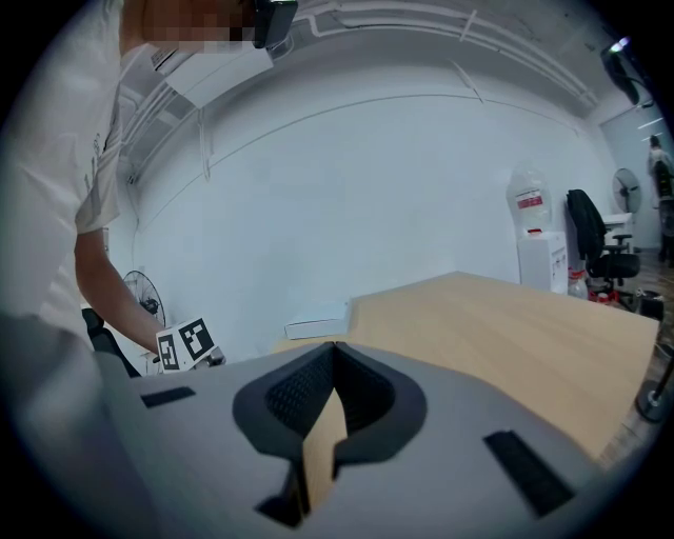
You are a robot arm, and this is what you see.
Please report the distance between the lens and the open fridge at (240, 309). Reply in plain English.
I can't tell, because I don't see any open fridge.
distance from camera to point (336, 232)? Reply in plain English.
Looks like 0.970 metres.
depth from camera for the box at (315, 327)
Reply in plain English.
Its depth is about 0.557 metres.
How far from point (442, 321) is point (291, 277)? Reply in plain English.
Around 0.888 metres.
